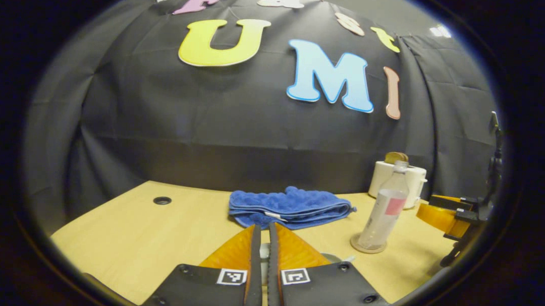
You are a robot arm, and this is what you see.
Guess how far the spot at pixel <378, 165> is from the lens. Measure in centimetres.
The spot at pixel <378, 165> lies at roughly 56.0 centimetres from the camera.
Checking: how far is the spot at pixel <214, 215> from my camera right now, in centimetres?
From the lens, the spot at pixel <214, 215> is about 37.4 centimetres away.
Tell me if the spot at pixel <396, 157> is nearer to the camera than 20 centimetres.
No.
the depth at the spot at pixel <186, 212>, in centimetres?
The estimated depth of the spot at pixel <186, 212> from the camera is 35.5 centimetres.
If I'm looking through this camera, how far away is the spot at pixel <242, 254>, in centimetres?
From the lens, the spot at pixel <242, 254> is about 8.4 centimetres away.
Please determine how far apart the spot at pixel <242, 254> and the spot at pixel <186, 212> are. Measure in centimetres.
A straight line from the spot at pixel <242, 254> to the spot at pixel <186, 212> would be 35.6 centimetres long.
